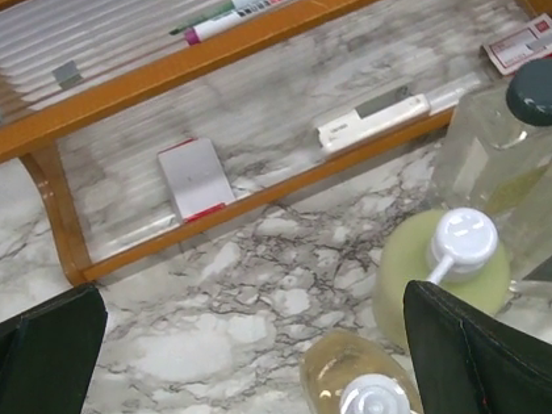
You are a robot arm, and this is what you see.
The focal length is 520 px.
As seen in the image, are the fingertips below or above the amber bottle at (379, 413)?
Above.
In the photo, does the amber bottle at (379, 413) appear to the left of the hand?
No.
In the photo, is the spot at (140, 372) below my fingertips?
Yes.
